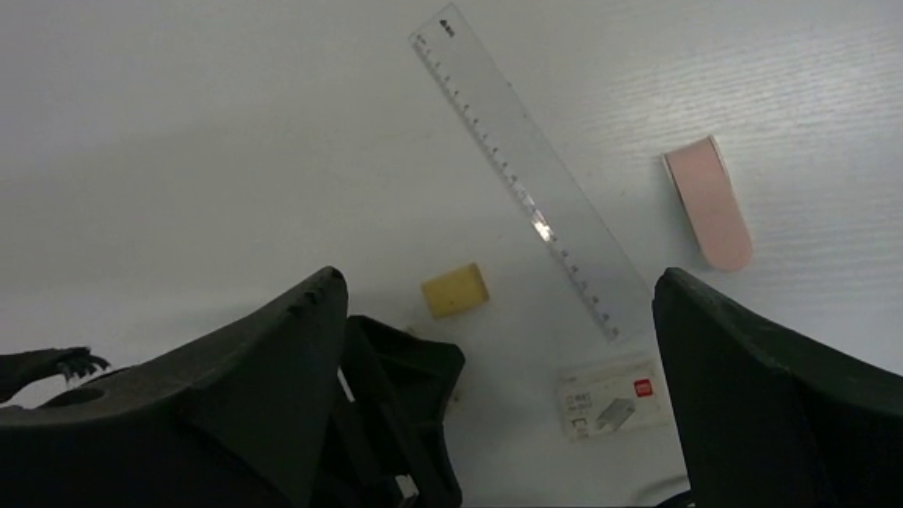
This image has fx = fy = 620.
Along the tool axis, the tan eraser at pixel <455, 289> sits beyond the tool tip by 10.2 centimetres.
Along the tool axis, the ruler at pixel <530, 180> sits beyond the tool tip by 14.6 centimetres.
Along the tool axis, the pink eraser at pixel <706, 205> sits beyond the tool tip by 10.0 centimetres.
